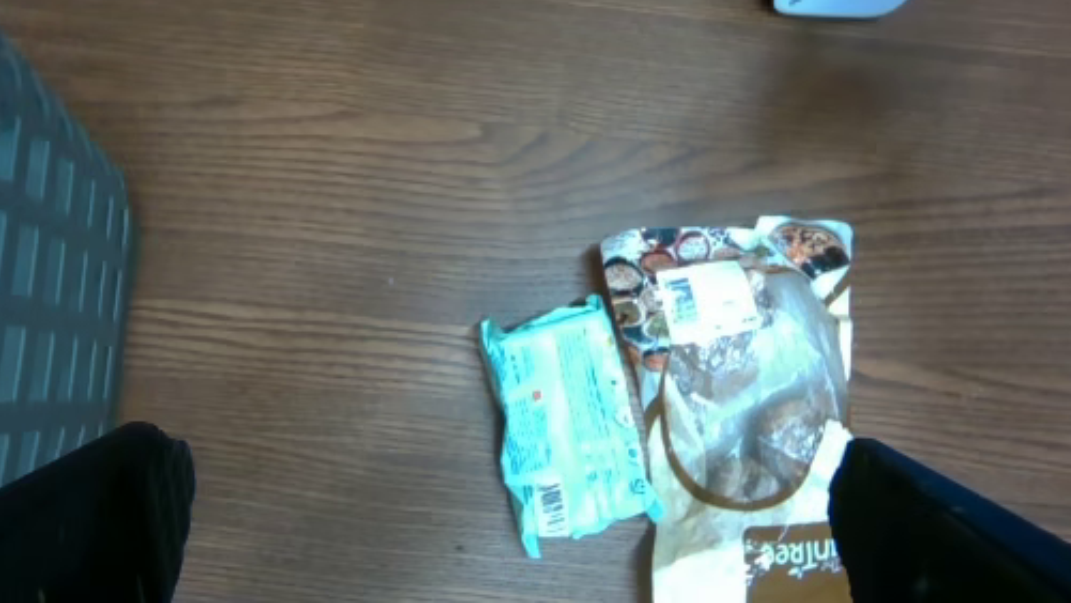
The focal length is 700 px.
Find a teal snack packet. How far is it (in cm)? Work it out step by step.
Pixel: (573, 473)
Edges: (537, 319), (590, 533)
Span in pixels = √((590 - 537)² + (533 - 319)²) = 220 px
True span ≈ 11.3 cm
Depth = focal length × true span / span in pixels = 700 × 11.3 / 220 = 36.0 cm
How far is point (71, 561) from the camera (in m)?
0.07
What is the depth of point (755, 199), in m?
0.43
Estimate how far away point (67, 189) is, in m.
0.28
